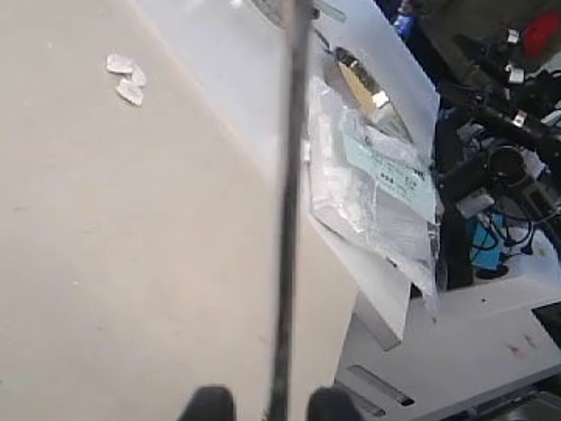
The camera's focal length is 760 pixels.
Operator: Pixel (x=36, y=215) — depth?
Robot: 51.4 cm
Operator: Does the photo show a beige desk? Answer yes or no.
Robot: yes
